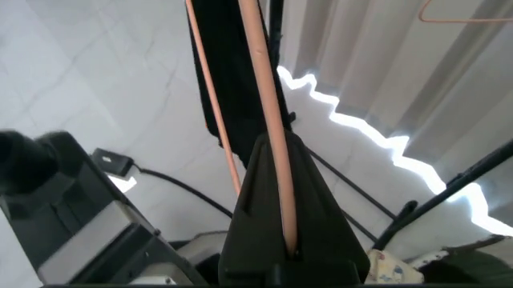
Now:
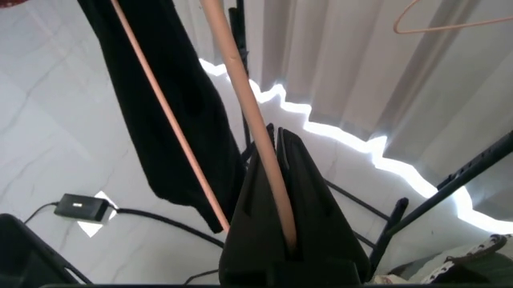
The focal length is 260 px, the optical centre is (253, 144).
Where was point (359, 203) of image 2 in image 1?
[368, 199]
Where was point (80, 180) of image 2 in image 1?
[111, 138]
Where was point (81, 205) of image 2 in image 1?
[110, 160]
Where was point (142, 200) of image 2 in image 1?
[164, 164]
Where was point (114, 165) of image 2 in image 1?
[143, 129]
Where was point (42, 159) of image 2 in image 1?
[81, 116]
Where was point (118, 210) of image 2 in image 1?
[141, 170]
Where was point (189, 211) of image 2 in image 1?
[205, 180]
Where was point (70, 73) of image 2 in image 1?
[115, 42]
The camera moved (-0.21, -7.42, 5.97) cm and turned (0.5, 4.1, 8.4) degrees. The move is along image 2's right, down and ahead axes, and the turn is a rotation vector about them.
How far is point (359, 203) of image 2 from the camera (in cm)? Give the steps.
Same point in image 1: (368, 199)
Lens distortion: small
With the camera's turn undone = (368, 199) rotated by (-0.5, -4.1, -8.4) degrees = (353, 184)
Parallax in y = 184 − 203 = -19 px
Pixels from centre = 184 − 144 = 40 px
Depth = (focal length × move down − pixels from centre × move ahead) ÷ parallax = (260 × (-7.42) − 40 × 5.97) ÷ (-19) = (-1929.2 − 238.8) ÷ (-19) = -2168 ÷ (-19) = 114.1 cm
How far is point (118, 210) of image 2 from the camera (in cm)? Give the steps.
Same point in image 1: (141, 170)
Lens distortion: small
With the camera's turn undone = (141, 170) rotated by (-0.5, -4.1, -8.4) degrees = (124, 191)
Parallax in y = 191 − 210 = -19 px
Pixels from centre = 191 − 144 = 47 px
Depth = (focal length × move down − pixels from centre × move ahead) ÷ parallax = (260 × (-7.42) − 47 × 5.97) ÷ (-19) = (-1929.2 − 280.59) ÷ (-19) = -2209.79 ÷ (-19) = 116.3 cm
